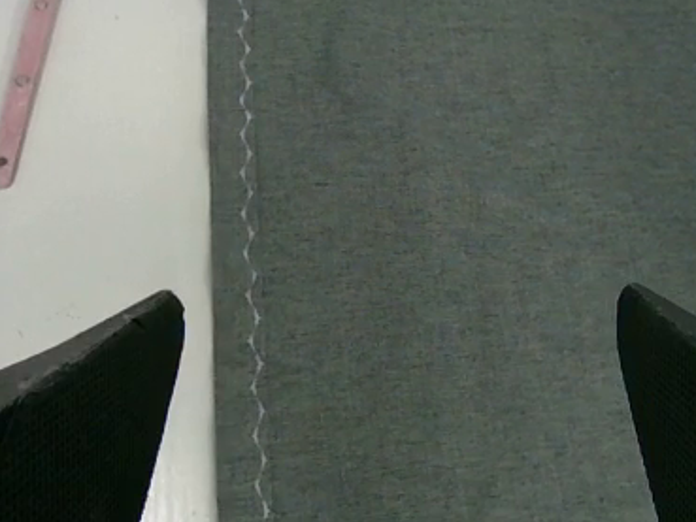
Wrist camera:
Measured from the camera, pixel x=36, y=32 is 40.4 cm away.
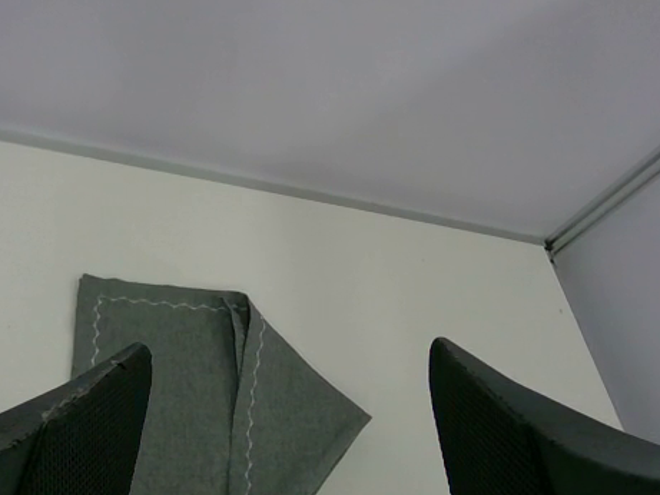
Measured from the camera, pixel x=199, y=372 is 60.1 cm away.
